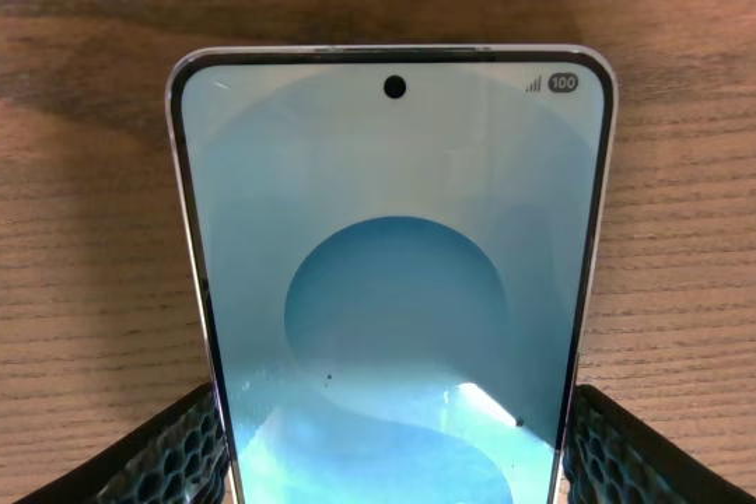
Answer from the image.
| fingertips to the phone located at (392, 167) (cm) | 5 |
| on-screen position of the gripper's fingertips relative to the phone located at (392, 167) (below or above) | below |
